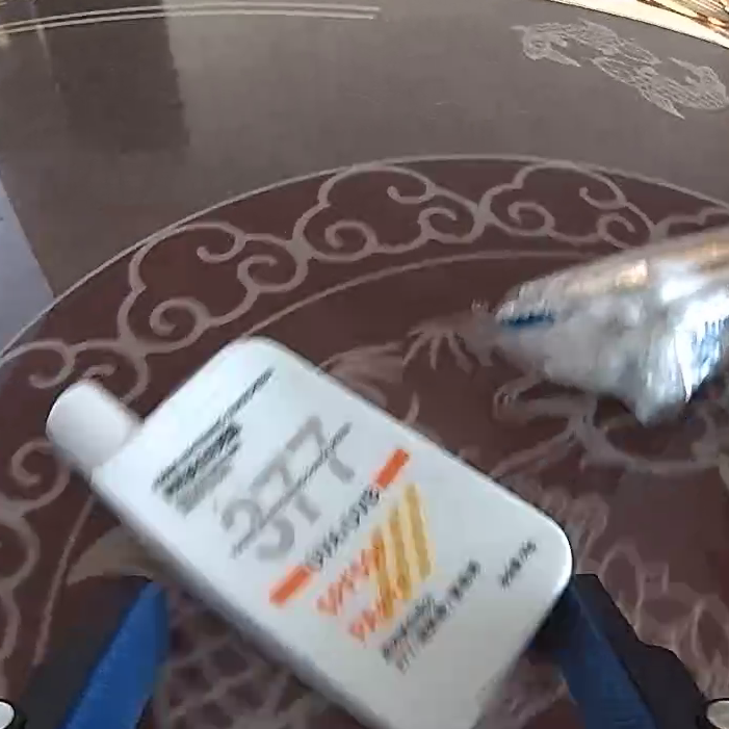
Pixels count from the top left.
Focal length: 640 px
### Grasp planning: width of the white bottle? A rough figure will do. Tell me briefly.
The white bottle is approximately 48 mm in width.

